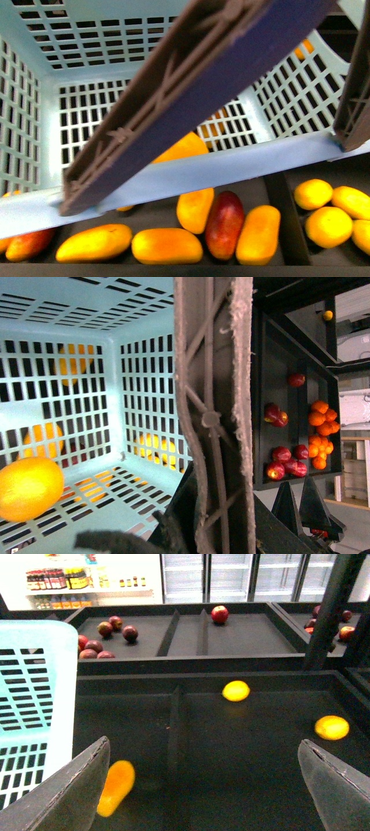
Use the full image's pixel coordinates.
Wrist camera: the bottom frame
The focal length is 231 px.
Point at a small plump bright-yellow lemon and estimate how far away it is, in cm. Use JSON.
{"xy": [236, 691], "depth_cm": 75.7}
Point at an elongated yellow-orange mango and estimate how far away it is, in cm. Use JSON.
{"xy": [116, 788], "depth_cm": 44.3}
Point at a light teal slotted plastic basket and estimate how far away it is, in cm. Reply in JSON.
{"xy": [35, 698], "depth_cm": 34.5}
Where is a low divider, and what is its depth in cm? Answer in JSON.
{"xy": [174, 721], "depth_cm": 68.6}
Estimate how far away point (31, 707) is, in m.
0.354
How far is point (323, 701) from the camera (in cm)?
75.8
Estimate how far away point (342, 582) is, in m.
0.610
